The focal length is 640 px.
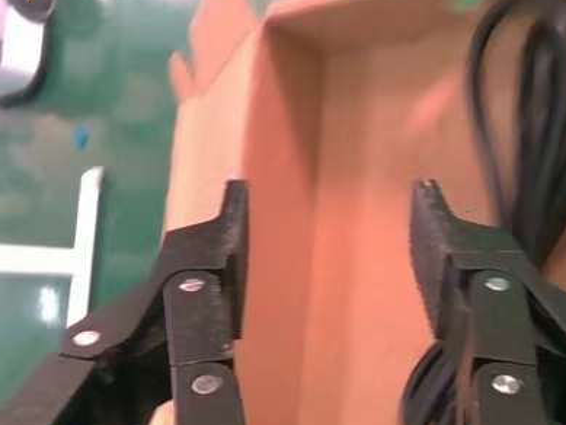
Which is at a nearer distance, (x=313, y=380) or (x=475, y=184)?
(x=475, y=184)

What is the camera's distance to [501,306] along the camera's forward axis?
4.25 inches

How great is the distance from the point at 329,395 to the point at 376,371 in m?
0.028

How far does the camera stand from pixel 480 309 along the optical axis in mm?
107

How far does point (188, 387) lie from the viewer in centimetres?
9.2

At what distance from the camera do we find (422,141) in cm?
27.1

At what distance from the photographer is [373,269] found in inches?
11.26

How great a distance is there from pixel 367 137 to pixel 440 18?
2.47 inches

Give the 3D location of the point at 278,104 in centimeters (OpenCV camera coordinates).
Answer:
(-0.2, -5.0, 28.9)

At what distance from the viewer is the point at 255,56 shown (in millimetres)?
281

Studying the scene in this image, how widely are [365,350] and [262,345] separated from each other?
47mm

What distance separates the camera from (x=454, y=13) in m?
0.249

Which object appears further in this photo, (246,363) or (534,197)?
(246,363)

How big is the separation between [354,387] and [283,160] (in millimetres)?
109

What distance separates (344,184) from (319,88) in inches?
1.93

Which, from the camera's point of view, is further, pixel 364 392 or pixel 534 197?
pixel 364 392

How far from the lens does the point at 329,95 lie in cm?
30.7

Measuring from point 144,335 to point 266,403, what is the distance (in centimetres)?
19.3

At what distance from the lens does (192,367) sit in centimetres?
9.6

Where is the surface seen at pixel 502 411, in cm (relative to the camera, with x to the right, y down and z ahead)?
(3.0, 2.7, 8.6)

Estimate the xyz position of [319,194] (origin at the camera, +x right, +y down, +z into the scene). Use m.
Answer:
(0.018, -0.009, 0.307)
